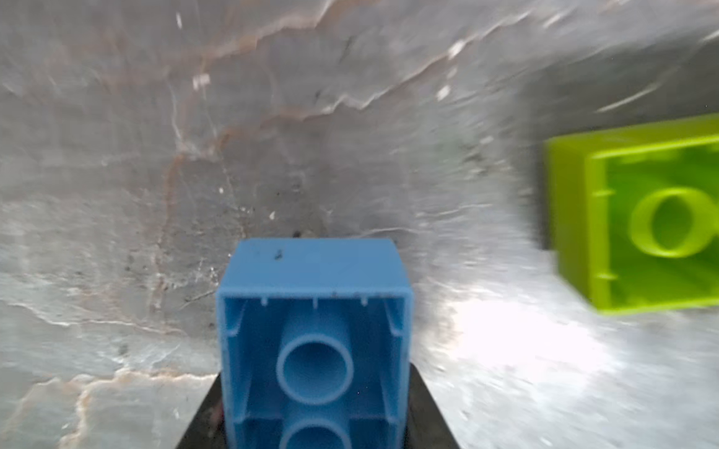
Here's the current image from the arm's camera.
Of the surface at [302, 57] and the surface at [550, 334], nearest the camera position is the surface at [302, 57].
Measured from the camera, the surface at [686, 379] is 124 mm away.
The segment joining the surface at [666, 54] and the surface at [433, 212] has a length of 62 mm.
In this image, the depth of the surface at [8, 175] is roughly 104 mm.
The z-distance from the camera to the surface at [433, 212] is 109 mm.
